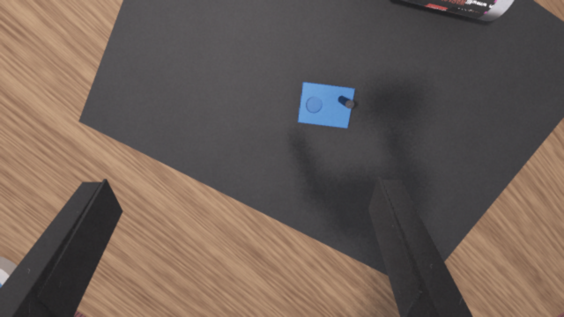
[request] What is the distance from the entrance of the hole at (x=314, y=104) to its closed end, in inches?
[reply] 0.3
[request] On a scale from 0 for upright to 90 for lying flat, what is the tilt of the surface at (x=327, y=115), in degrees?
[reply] 90
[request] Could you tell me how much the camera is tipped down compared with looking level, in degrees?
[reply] 73
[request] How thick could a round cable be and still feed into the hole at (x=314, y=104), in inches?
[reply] 0.8
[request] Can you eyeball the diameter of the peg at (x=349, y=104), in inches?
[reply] 0.4
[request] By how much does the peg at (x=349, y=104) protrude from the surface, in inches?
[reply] 1.9
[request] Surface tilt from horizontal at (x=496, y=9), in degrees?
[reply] 50
